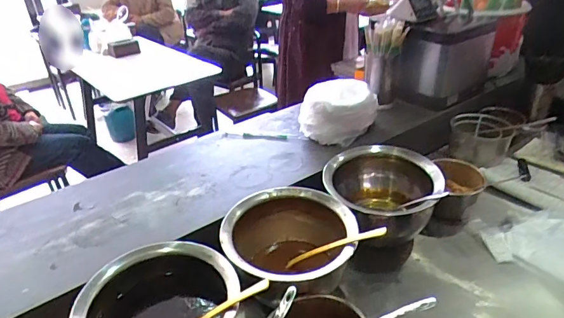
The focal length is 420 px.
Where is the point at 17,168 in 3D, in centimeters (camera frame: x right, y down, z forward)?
(-114.4, 4.3, 180.8)

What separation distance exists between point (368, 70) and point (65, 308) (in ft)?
2.98

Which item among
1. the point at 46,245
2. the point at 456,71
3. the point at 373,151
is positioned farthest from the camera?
the point at 456,71

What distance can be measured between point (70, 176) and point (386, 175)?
1.59 meters

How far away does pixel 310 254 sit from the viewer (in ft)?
2.72

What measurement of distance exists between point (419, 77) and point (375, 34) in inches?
9.03

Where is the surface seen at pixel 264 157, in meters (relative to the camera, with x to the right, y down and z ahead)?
(-0.043, -0.004, 1.038)

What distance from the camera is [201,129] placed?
2.30 meters

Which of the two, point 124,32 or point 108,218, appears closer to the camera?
point 108,218

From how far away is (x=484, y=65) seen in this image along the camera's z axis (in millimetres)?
1261

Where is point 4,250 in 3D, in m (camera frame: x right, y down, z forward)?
(-0.528, 0.174, 0.795)

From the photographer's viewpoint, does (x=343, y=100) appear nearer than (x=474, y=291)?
No

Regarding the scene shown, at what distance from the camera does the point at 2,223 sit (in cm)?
87.3

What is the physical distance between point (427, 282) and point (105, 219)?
661 mm

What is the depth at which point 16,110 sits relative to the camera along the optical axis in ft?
6.01

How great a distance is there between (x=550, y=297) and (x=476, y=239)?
0.18m

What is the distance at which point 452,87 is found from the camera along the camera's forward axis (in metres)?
1.20

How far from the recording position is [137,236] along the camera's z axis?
2.651 feet

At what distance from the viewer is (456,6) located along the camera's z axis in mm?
1302

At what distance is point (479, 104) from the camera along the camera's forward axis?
1.28m

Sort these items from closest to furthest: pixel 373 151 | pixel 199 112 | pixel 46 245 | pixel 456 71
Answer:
pixel 46 245, pixel 373 151, pixel 456 71, pixel 199 112

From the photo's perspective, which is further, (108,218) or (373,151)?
(373,151)

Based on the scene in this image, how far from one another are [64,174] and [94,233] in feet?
4.29
